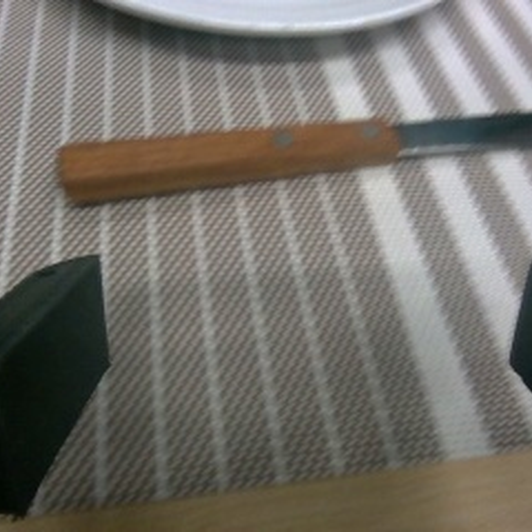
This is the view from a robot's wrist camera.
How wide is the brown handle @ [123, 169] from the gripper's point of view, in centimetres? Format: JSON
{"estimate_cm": 1.5}
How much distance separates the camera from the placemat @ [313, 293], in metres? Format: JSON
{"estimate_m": 0.128}
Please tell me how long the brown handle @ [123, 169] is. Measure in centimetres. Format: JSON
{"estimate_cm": 9.9}
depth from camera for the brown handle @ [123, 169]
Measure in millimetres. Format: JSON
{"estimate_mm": 133}
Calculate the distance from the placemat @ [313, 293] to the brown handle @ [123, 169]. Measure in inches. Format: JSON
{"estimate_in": 2.5}
